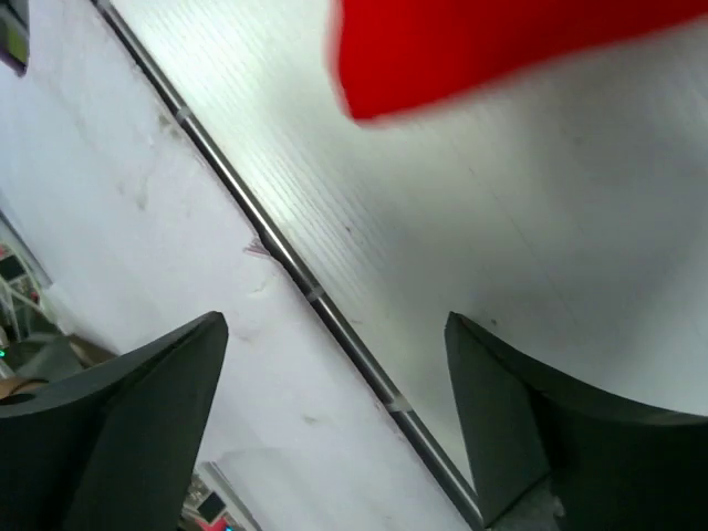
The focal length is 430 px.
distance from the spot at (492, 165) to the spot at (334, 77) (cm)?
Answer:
Roughly 5.4 cm.
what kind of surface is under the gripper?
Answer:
a pale, scuffed flat surface
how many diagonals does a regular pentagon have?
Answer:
a regular pentagon has five diagonals.
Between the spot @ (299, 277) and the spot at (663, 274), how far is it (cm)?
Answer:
Estimated: 13.3 cm.
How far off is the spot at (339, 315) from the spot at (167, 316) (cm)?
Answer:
Looks like 19.3 cm.
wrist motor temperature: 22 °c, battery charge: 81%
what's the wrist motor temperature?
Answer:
22 °c
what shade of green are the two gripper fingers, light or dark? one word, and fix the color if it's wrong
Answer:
black
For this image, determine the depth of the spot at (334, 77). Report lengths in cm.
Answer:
That's 12.8 cm.
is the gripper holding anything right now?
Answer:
no, nothing between the fingers
